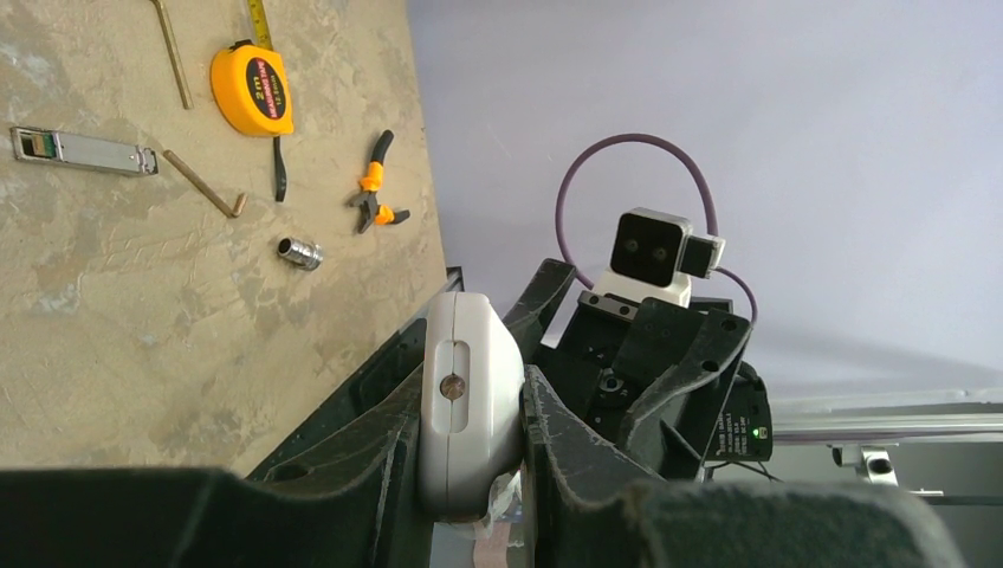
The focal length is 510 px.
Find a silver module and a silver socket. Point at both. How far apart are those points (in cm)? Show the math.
Silver module: pixel (83, 150), depth: about 22.6 cm
Silver socket: pixel (299, 252), depth: about 37.6 cm
Difference across the image: about 5.1 cm
Depth difference = 37.6 - 22.6 = 15.0 cm
Total distance = sqrt(difference across the image^2 + depth difference^2) = sqrt(5.1^2 + 15.0^2) = 15.8 cm
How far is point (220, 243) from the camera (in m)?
0.317
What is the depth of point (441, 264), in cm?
76.0
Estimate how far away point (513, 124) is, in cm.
75.2
